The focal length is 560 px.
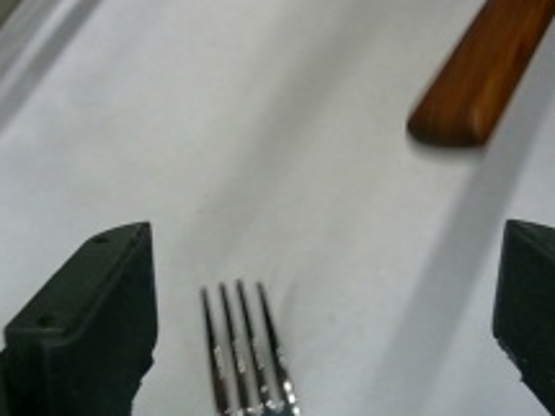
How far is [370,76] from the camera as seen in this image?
0.212m

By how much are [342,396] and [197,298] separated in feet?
0.182

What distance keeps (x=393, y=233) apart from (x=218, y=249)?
60 mm

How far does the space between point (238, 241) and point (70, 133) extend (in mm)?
72

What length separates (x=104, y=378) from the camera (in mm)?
76

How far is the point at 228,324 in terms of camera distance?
0.590ft

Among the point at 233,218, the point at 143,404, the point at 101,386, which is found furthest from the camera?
the point at 233,218

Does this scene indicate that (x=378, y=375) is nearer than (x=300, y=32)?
Yes

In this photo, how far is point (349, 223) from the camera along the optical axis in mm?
193

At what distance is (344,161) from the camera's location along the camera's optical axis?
7.88 inches

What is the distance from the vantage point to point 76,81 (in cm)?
20.6

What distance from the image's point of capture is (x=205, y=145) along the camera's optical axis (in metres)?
0.200

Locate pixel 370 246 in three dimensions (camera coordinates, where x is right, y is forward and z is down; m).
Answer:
(0.032, 0.190, 0.013)

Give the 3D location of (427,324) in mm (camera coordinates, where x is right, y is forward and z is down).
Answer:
(49, 182, 38)

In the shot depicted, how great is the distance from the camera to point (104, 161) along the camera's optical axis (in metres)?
0.197

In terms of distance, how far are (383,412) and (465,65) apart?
4.26 inches

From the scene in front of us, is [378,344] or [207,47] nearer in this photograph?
[378,344]
